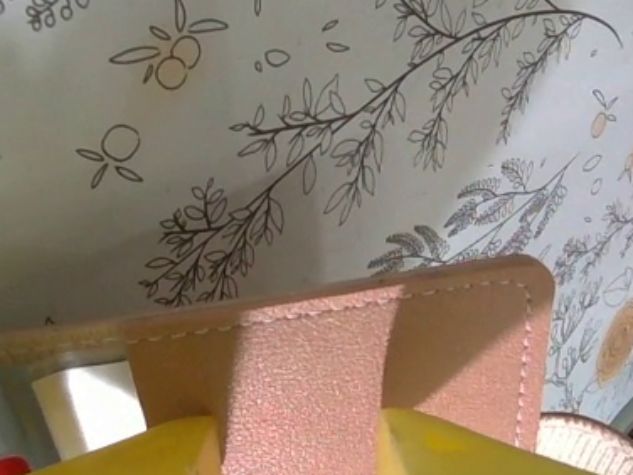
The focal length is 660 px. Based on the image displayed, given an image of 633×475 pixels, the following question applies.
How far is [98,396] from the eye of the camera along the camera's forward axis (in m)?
0.09

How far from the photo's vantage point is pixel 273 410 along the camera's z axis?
0.09 m

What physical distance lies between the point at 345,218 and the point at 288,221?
0.02 m

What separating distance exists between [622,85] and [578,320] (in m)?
0.09

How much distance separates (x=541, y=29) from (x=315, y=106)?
7.6cm

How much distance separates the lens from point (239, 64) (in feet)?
0.34

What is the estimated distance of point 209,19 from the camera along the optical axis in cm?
9.7

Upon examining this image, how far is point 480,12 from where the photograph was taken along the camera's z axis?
14.2 centimetres

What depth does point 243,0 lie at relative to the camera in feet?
0.33

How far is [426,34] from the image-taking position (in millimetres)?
133

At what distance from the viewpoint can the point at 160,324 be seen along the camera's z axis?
0.08 metres

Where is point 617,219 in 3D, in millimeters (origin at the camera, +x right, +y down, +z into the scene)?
(107, -6, 238)

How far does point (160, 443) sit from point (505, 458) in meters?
0.04

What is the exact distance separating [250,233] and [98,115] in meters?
0.04

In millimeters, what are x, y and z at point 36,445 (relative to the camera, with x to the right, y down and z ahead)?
(-36, 27, 84)

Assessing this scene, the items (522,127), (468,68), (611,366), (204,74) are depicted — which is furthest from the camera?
(611,366)

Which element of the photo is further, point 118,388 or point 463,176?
point 463,176

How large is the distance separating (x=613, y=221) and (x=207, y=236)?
0.18 m

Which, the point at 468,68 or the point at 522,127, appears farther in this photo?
the point at 522,127

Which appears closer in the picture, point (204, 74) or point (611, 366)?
point (204, 74)

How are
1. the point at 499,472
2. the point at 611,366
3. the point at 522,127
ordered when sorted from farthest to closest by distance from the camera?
the point at 611,366, the point at 522,127, the point at 499,472

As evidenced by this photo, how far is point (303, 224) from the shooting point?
126 mm

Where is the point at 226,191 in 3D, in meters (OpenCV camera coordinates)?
(-0.015, -0.008, 0.110)
